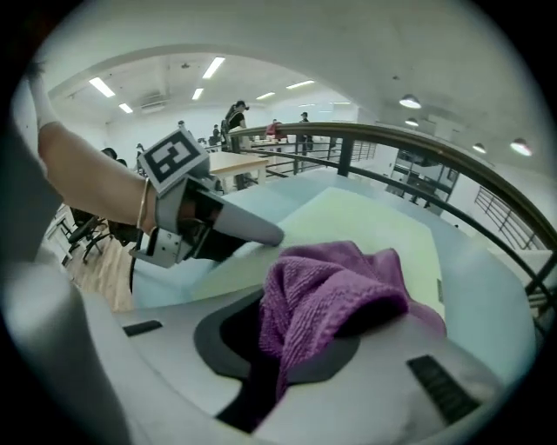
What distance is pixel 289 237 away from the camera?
6.63 inches

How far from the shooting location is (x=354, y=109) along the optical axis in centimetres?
347.4

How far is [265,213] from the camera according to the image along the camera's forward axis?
328 millimetres

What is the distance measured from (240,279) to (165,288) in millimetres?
148

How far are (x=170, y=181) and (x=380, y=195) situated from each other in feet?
2.027

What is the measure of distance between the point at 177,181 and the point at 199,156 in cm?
3.2

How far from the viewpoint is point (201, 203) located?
0.122 metres

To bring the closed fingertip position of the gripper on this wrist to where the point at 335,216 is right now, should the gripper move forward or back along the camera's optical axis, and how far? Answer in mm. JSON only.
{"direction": "forward", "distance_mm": 99}

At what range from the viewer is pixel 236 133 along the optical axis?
1.429 metres

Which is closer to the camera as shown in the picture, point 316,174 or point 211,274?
point 211,274

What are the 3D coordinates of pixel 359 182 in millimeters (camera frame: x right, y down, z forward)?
(376, -170, 544)

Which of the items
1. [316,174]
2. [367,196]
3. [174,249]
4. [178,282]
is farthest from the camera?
[316,174]

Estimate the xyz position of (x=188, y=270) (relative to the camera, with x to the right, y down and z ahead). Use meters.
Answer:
(-0.147, 0.084, 0.182)

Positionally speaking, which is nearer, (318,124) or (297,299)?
(297,299)

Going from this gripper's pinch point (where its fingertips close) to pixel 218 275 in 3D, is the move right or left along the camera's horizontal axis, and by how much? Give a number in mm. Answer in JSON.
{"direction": "left", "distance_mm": 54}

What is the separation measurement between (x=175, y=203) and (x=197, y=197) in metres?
0.022

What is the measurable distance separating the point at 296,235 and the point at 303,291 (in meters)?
0.102

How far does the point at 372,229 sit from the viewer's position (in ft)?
0.577

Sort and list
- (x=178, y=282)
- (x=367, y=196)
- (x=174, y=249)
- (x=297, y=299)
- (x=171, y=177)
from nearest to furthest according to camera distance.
(x=297, y=299), (x=171, y=177), (x=174, y=249), (x=178, y=282), (x=367, y=196)

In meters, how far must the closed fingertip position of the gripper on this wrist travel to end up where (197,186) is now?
0.113

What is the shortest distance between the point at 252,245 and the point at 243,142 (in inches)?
73.55

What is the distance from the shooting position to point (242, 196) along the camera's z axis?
407 millimetres

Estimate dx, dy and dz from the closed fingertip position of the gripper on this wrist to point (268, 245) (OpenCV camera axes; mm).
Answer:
(-5, -22, 49)

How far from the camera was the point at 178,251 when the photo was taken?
124 millimetres

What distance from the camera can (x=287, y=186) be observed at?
48.1cm

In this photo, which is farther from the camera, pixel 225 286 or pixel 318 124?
pixel 318 124

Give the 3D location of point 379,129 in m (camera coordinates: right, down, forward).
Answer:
(0.464, -0.413, 0.437)
